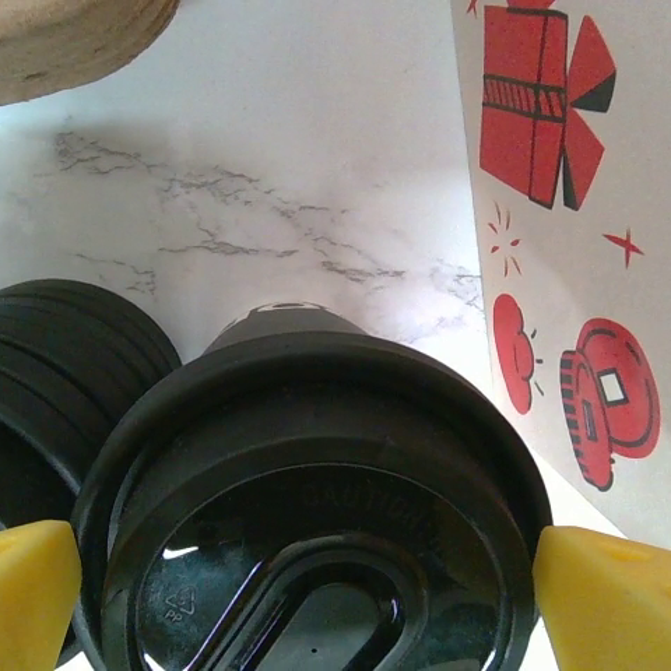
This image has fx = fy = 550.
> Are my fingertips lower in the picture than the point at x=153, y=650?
No.
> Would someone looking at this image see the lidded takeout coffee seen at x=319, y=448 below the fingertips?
No.
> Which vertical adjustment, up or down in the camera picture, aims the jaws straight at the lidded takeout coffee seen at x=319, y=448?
Going by the hand-eye camera, the hand must shift toward the lidded takeout coffee seen at x=319, y=448 up.
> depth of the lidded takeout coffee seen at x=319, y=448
Measured from the camera, the lidded takeout coffee seen at x=319, y=448 is 8.0 centimeters away.
